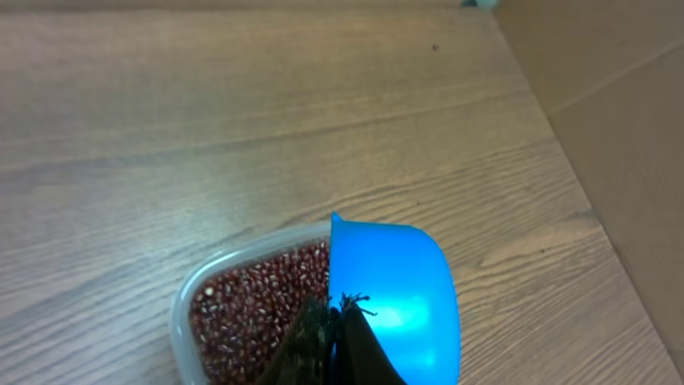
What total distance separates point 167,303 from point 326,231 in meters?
0.144

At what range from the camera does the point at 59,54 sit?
31.4 centimetres

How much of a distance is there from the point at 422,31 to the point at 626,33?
0.259m

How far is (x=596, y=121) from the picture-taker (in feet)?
1.618

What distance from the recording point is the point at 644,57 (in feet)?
1.429

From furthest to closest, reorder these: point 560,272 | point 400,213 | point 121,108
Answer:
point 560,272
point 400,213
point 121,108

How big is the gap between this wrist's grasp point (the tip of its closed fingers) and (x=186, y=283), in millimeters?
172

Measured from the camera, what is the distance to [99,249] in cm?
27.8

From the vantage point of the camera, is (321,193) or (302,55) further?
(302,55)

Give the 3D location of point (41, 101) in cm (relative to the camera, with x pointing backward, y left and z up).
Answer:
(-29.7, 25.8, 7.8)

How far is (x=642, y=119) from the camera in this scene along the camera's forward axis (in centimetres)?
44.9

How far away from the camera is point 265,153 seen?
14.08 inches

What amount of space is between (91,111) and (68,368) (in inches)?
8.28

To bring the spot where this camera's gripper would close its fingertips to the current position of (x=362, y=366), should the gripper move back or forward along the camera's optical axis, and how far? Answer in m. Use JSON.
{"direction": "back", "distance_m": 0.036}

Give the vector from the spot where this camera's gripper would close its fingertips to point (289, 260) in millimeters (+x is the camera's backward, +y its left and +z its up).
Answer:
(-200, 42, -24)

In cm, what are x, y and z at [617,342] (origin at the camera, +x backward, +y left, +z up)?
(-45.3, -36.7, -20.0)

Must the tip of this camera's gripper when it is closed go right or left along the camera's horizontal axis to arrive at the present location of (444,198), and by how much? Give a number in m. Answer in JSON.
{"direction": "right", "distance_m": 0.128}

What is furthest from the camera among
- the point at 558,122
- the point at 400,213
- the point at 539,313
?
the point at 558,122

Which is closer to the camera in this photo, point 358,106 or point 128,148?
point 128,148

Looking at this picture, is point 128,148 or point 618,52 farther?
point 618,52

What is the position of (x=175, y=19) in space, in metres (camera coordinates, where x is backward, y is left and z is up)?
(-0.368, 0.174, 0.183)

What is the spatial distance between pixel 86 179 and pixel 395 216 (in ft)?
0.977

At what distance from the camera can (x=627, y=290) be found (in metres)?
0.493

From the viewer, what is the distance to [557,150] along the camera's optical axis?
0.537 m

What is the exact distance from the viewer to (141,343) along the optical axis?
269 mm

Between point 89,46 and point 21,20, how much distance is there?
54 mm

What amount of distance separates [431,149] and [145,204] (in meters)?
0.325
